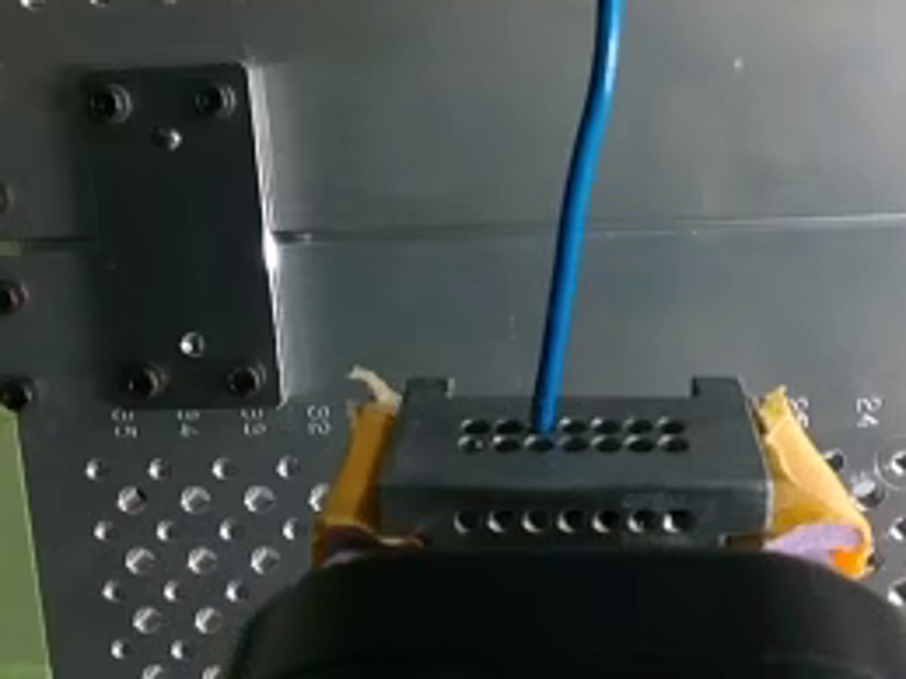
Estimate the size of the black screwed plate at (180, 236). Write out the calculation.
Real span ≈ 9.7 cm
Edges: (156, 68), (189, 406)
Span in pixels = √((189 - 156)² + (406 - 68)²) = 340 px
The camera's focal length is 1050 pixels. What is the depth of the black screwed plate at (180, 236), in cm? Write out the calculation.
Distance = focal length × real span / span in pixels = 1050 × 9.7 / 340 = 30.0 cm
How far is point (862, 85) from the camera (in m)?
0.28
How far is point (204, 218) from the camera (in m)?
0.30
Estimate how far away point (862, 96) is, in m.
0.28
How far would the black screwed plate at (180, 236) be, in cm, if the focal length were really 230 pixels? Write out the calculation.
Distance = focal length × real span / span in pixels = 230 × 9.7 / 340 = 6.6 cm
